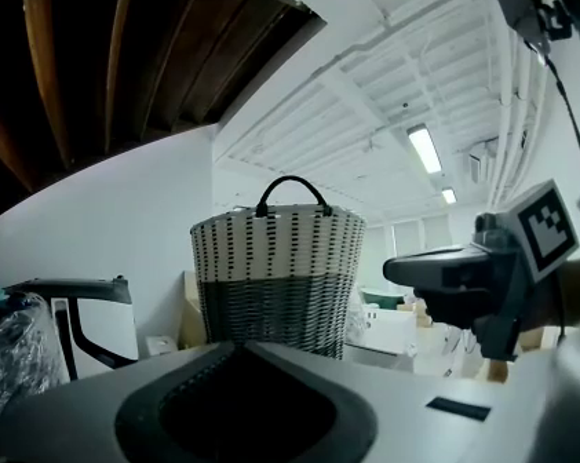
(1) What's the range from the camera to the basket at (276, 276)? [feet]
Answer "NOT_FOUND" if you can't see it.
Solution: 1.2 feet
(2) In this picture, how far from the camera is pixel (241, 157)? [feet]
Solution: 8.8 feet
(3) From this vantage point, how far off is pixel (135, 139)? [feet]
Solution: 3.9 feet
